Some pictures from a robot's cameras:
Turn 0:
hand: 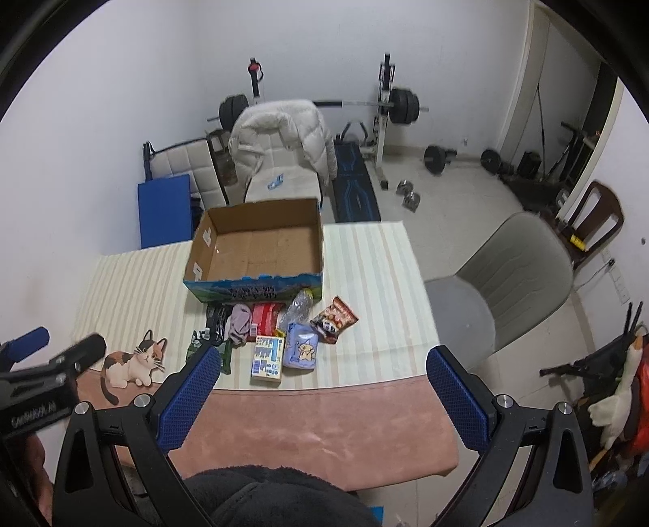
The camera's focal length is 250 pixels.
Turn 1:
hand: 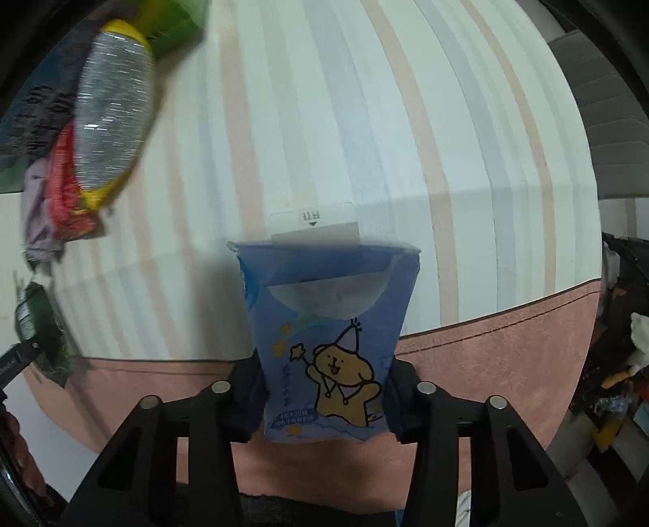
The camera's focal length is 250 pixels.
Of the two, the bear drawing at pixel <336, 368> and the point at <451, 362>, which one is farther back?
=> The point at <451, 362> is farther.
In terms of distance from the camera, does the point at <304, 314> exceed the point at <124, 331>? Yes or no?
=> No.
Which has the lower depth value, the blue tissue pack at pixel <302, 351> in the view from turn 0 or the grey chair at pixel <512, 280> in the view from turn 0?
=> It looks like the blue tissue pack is nearer.
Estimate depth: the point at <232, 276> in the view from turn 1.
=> It's about 4.7 inches away.
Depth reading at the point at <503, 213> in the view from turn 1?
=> 4.0 inches, roughly.
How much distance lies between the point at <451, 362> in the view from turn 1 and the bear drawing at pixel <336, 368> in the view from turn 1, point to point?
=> The distance is about 2.9 inches.
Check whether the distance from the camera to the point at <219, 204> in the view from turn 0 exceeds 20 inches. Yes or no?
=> Yes.
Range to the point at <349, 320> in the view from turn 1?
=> It's roughly 3.3 inches from the lens.
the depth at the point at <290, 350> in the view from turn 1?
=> 3.4 inches or so.
